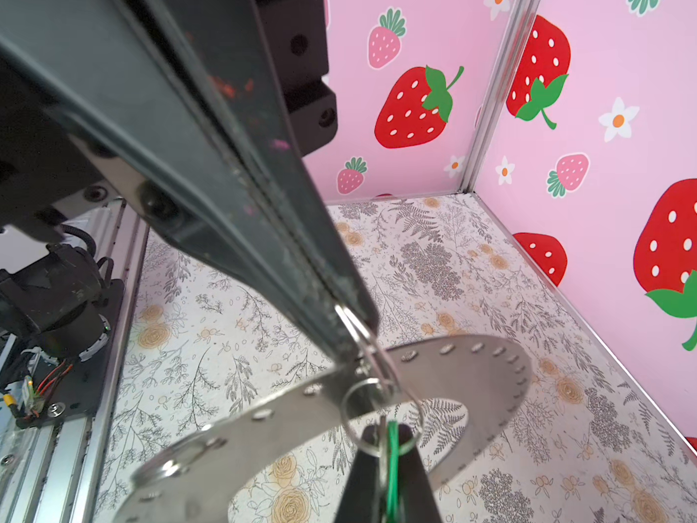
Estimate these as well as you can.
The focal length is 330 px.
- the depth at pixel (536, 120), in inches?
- 25.2 in
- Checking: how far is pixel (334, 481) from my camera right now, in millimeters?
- 388 mm
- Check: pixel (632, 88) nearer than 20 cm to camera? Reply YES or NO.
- NO
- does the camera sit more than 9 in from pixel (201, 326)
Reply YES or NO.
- YES
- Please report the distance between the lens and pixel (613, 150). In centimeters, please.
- 50.1 cm
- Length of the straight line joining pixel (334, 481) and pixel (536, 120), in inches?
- 27.4 in
